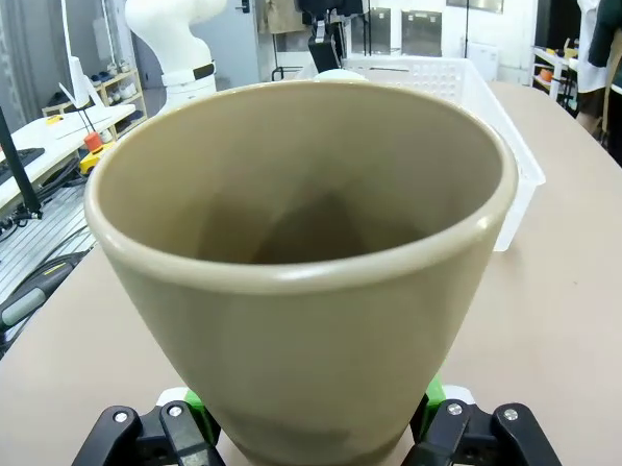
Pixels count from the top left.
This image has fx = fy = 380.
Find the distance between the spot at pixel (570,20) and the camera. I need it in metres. 2.76 m
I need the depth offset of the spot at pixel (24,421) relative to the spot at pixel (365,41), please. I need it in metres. -3.33 m
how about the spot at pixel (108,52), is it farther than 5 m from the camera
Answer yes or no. no
